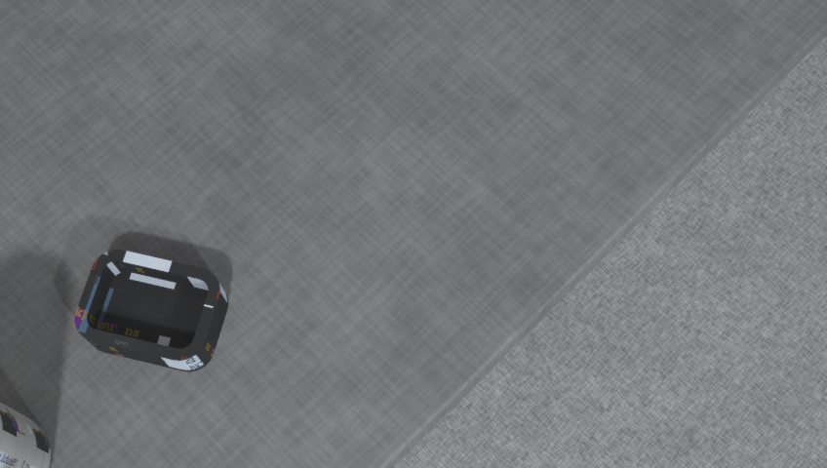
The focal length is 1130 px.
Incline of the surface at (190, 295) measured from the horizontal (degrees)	0
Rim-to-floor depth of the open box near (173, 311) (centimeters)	2.0
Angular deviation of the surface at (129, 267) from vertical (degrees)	1
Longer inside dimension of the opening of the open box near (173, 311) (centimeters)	6.4
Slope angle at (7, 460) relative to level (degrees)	90
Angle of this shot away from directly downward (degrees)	21
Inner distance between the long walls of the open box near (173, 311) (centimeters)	4.3
